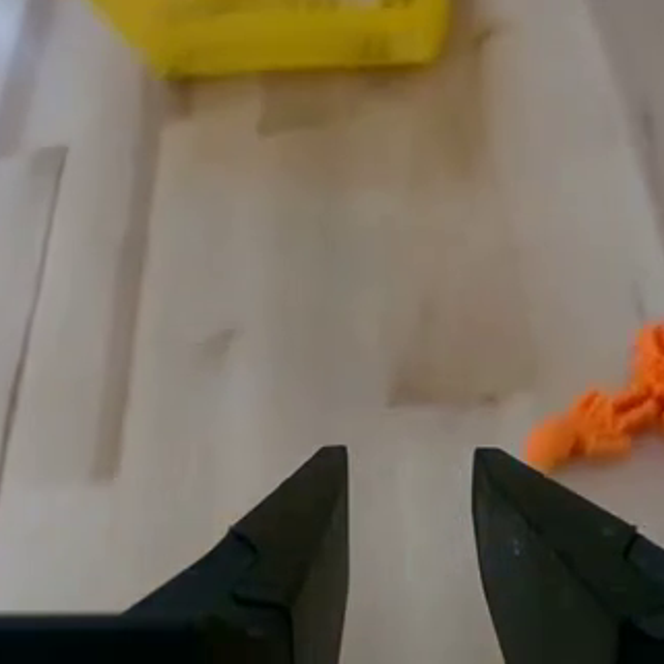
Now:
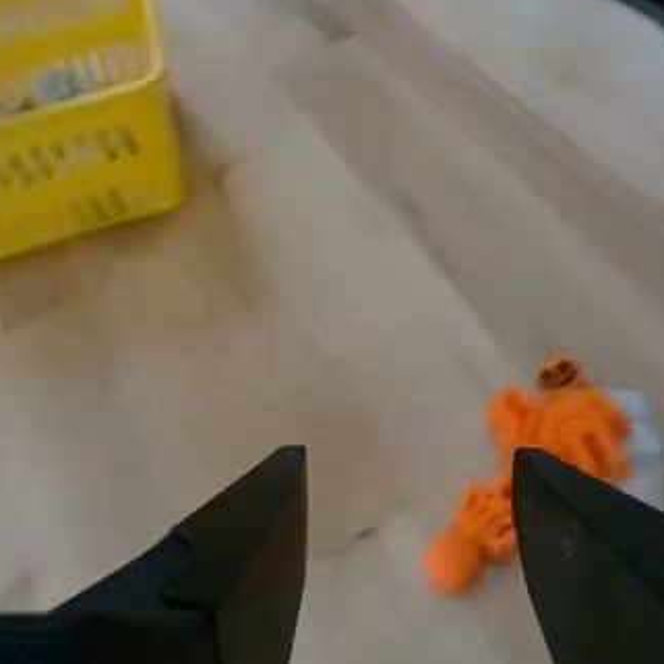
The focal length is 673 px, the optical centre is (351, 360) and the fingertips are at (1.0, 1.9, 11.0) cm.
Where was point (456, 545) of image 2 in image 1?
[560, 433]
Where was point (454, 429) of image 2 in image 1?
[600, 339]
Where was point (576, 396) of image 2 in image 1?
out of view
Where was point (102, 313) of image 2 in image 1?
[343, 145]
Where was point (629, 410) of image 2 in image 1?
out of view
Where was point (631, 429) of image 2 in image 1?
out of view
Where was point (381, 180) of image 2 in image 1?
[631, 85]
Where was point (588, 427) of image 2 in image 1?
out of view
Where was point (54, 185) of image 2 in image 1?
[333, 17]
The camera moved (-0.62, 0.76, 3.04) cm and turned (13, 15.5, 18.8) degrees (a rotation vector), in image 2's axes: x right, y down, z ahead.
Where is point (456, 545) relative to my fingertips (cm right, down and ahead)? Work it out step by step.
Match in image 1: (560, 433)
Lens distortion: small
Without the rotation = (560, 433) rotated by (-13, -15.5, -18.8) degrees = (415, 542)
Disparity in x = 415 - 456 = -41 px
Pixels from centre = 415 - 351 = 64 px
Depth = (focal length * move right - pixels from centre * move ahead) / disparity = (673 * (-0.62) - 64 * 3.04) / (-41) = (-417.26 - 194.56) / (-41) = -611.82 / (-41) = 14.9 cm
Right of the camera = (x - centre x) * depth / focal length = (456 - 351) * 14.9 / 673 = 2.3 cm
Down from the camera = (y - centre y) * depth / focal length = (545 - 360) * 14.9 / 673 = 4.1 cm
From the fingertips = (right, down, depth) - fingertips = (2.3, 4.1, 14.9) - (1.0, 1.9, 11.0) = (1.3, 2.2, 3.9) cm
Between the fingers? no
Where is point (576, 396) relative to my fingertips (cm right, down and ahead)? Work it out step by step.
Match in image 1: out of view, so can't triangulate
Depth by eye ~ 15.4 cm
Right of the camera = (x - centre x) * depth / focal length = (576 - 351) * 15.4 / 673 = 5.1 cm
Down from the camera = (y - centre y) * depth / focal length = (396 - 360) * 15.4 / 673 = 0.8 cm
From the fingertips = (right, down, depth) - fingertips = (5.1, 0.8, 15.4) - (1.0, 1.9, 11.0) = (4.1, -1.1, 4.4) cm
Between the fingers? no
